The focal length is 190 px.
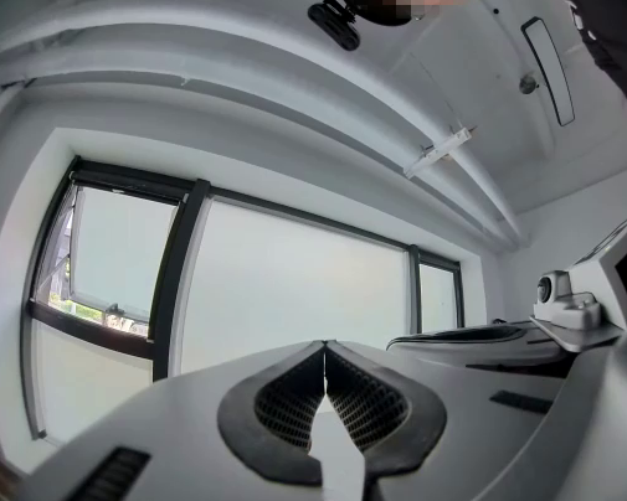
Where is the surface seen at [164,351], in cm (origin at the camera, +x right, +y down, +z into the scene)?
(-66.4, 44.6, 65.4)

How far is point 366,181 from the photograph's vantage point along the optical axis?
1.055 m

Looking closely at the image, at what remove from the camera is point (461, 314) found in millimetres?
1640

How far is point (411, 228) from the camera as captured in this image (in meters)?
1.209

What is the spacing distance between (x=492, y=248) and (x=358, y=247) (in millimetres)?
2141

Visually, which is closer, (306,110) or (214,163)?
(306,110)

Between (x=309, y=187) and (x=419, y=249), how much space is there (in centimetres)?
118.5

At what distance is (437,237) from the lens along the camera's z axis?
128.5 cm

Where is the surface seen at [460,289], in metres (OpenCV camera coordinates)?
(1.623, 0.441, 1.725)

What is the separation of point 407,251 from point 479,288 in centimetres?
100.5

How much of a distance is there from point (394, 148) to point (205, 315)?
1.273 m

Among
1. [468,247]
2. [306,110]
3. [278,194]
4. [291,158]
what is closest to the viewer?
[306,110]

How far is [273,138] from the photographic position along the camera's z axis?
2.798 feet

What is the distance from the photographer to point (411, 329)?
4.388 ft

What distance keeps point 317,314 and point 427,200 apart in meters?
1.151

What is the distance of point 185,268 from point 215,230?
0.262m

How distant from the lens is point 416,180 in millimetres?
1063

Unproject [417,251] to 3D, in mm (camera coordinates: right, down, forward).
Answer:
(910, 6, 1499)

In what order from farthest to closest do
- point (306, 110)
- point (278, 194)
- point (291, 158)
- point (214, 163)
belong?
point (278, 194)
point (291, 158)
point (214, 163)
point (306, 110)

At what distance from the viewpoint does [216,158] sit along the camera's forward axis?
73.8 centimetres

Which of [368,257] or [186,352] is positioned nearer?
[186,352]

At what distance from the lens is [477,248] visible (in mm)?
1626
